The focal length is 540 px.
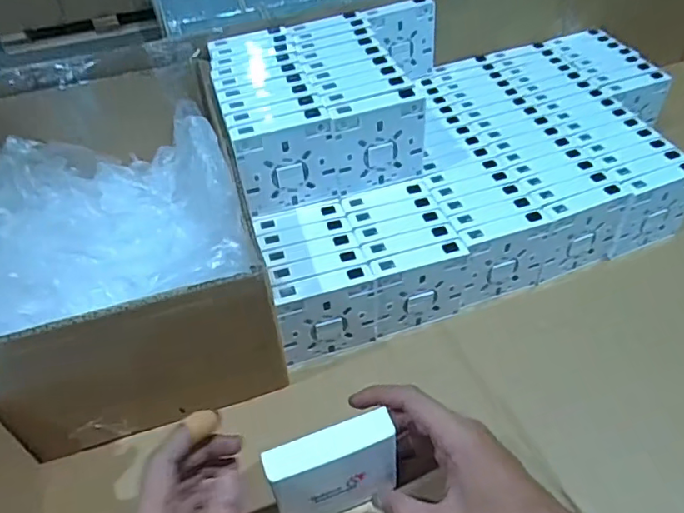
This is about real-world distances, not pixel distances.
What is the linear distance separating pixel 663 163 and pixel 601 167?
0.056 metres

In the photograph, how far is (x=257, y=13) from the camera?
7.524 ft

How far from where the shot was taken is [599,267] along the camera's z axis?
1.890 ft

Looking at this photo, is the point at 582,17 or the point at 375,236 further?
the point at 582,17

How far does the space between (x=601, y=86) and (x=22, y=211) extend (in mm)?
635

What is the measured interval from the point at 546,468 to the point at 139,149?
0.514m

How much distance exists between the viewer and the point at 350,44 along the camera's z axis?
550 millimetres

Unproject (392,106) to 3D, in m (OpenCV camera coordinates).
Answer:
(0.044, -0.130, 0.472)

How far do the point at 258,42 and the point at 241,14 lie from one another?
1925mm

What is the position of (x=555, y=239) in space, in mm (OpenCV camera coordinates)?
(198, -16, 505)

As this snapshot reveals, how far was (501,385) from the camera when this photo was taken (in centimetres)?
46.7

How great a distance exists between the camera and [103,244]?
0.527 m

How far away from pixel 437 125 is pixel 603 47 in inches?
11.10

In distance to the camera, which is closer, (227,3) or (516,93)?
(516,93)

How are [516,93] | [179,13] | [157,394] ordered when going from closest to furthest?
[157,394], [516,93], [179,13]

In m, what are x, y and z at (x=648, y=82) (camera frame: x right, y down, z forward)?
(0.357, -0.203, 0.634)

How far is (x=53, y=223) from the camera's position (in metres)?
0.529

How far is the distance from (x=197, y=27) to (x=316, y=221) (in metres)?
1.972

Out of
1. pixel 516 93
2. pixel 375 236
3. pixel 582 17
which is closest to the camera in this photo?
pixel 375 236

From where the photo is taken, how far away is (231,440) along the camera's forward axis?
1.216 feet

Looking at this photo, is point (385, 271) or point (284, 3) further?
point (284, 3)

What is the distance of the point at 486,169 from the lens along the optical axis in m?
0.542

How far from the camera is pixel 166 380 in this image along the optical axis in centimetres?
42.7
